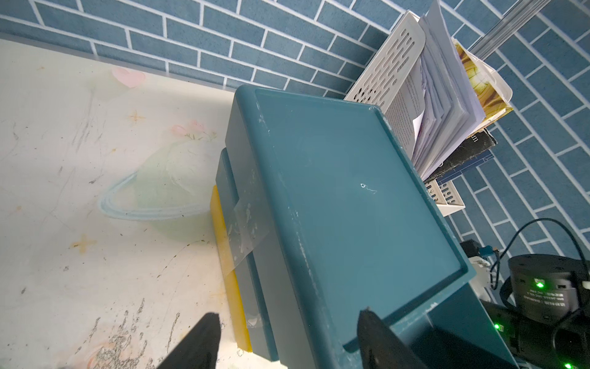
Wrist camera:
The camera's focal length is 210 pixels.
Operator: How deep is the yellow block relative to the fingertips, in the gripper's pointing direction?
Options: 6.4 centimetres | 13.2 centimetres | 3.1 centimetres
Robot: 13.2 centimetres
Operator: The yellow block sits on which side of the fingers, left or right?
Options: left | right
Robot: left
